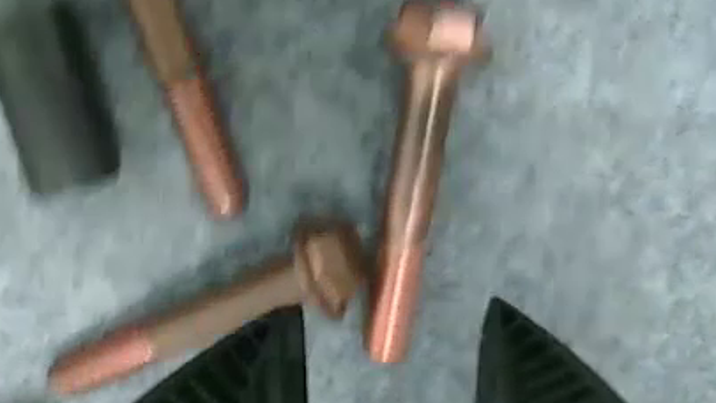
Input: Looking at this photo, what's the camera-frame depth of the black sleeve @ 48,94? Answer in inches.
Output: I'd estimate 5.7 in.
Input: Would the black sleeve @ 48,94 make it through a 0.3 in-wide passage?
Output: no
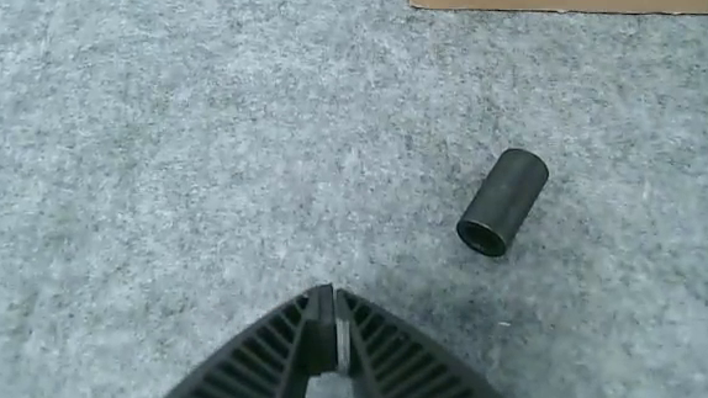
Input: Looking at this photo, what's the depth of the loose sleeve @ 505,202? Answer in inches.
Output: I'd estimate 7.0 in.
